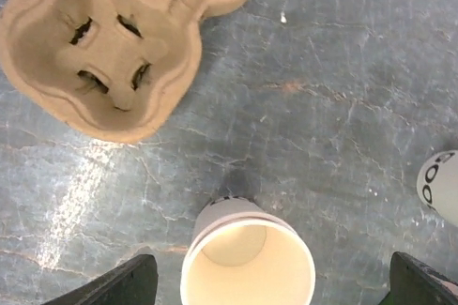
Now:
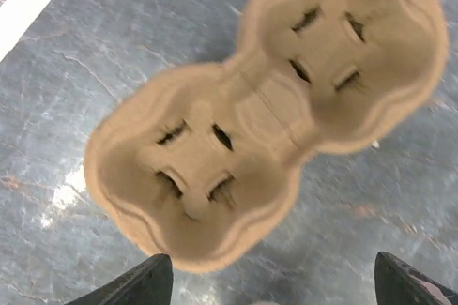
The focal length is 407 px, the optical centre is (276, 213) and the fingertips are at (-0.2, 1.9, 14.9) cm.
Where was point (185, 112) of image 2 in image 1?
[87, 7]
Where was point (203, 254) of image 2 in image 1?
[131, 125]
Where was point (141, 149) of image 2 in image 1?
[57, 51]
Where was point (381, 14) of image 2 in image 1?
out of view
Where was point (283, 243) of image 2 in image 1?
[225, 134]
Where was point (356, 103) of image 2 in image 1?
out of view
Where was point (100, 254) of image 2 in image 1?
[58, 181]
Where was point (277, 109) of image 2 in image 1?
out of view
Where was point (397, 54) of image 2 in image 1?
out of view
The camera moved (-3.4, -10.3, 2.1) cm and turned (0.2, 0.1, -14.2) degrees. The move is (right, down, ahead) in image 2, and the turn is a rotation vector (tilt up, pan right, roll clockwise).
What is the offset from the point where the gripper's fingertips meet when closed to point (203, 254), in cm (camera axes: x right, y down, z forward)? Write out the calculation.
Match in image 1: (131, 125)
Lens distortion: small
Corrected for the turn = (131, 125) rotated by (-0.2, -0.1, 14.2) degrees = (156, 93)
Disparity in y = 93 - 254 = -161 px
Pixels from centre = 93 - 213 = -120 px
Depth = (focal length · move down - pixels from centre · move ahead) / disparity = (407 · (-10.3) - (-120) · 2.1) / (-161) = (-4192.1 - (-252)) / (-161) = -3940.1 / (-161) = 24.5 cm
Right of the camera = (x - centre x) · depth / focal length = (203 - 276) · 24.5 / 407 = -4.4 cm
Down from the camera = (y - centre y) · depth / focal length = (254 - 213) · 24.5 / 407 = 2.5 cm
Offset = (right, down, depth) - fingertips = (-4.4, 2.5, 24.5) - (-0.2, 1.9, 14.9) = (-4.2, 0.6, 9.6) cm
Would the fingertips close on that exact spot? no
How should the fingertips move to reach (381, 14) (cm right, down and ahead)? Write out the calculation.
Match in image 1: out of view, so can't triangulate
Depth by eye ≈ 23.5 cm
Right of the camera = (x - centre x) · depth / focal length = (381 - 276) · 23.5 / 407 = 6.1 cm
Down from the camera = (y - centre y) · depth / focal length = (14 - 213) · 23.5 / 407 = -11.5 cm
Offset = (right, down, depth) - fingertips = (6.1, -11.5, 23.5) - (-0.2, 1.9, 14.9) = (6.3, -13.4, 8.6) cm
Would the fingertips close on that exact spot? no
